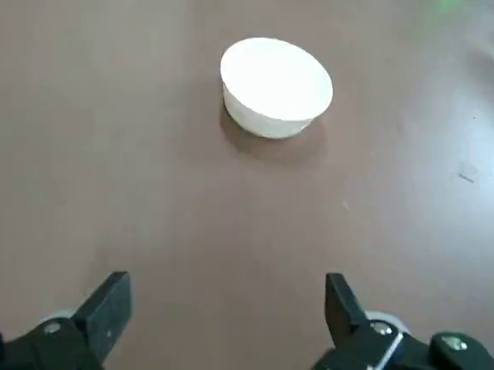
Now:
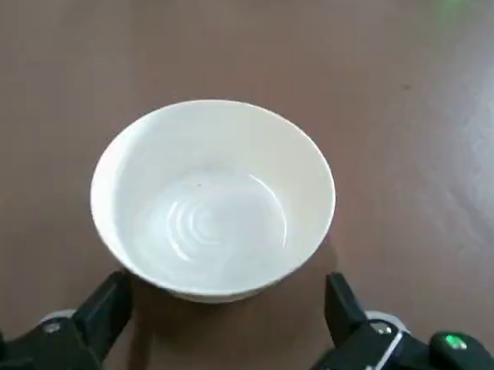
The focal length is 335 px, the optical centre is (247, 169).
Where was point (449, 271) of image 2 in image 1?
[382, 151]
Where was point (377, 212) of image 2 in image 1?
[351, 119]
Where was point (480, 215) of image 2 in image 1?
[406, 131]
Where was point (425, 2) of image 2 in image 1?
[414, 2]
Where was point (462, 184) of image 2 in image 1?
[402, 116]
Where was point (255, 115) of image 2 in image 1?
[296, 52]
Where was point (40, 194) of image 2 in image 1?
[172, 76]
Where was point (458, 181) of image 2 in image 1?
[400, 114]
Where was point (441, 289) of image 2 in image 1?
[376, 157]
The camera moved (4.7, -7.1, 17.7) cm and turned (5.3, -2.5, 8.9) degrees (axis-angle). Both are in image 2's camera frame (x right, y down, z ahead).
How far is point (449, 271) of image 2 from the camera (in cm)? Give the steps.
In image 1: (382, 151)
Lens distortion: small
Corrected for the turn = (382, 151) rotated by (-5.3, 2.5, -8.9) degrees = (397, 160)
Disparity in y = 160 − 271 = -111 px
Pixels from centre = 160 − 169 = -9 px
Depth = (focal length × move down − pixels from centre × move ahead) / disparity = (335 × (-7.1) − (-9) × 17.7) / (-111) = (-2378.5 − (-159.3)) / (-111) = -2219.2 / (-111) = 20.0 cm
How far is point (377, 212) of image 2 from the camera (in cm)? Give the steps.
In image 1: (351, 119)
Lens distortion: small
Corrected for the turn = (351, 119) rotated by (-5.3, 2.5, -8.9) degrees = (359, 133)
Disparity in y = 133 − 212 = -79 px
Pixels from centre = 133 − 169 = -36 px
Depth = (focal length × move down − pixels from centre × move ahead) / disparity = (335 × (-7.1) − (-36) × 17.7) / (-79) = (-2378.5 − (-637.2)) / (-79) = -1741.3 / (-79) = 22.0 cm
